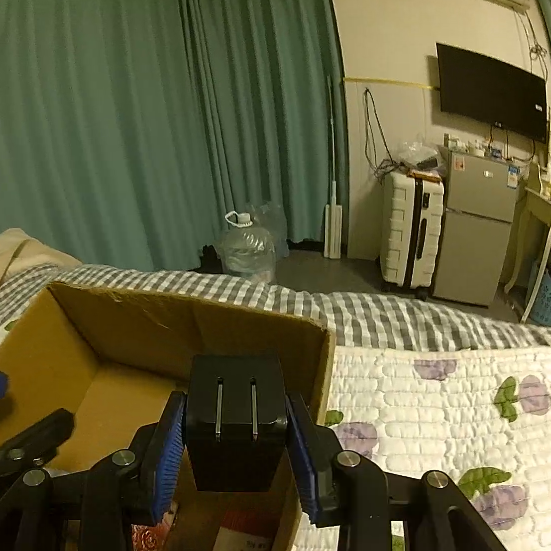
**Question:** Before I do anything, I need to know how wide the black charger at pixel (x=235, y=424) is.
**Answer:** 0.035 m

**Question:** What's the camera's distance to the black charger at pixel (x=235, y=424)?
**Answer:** 0.100 m

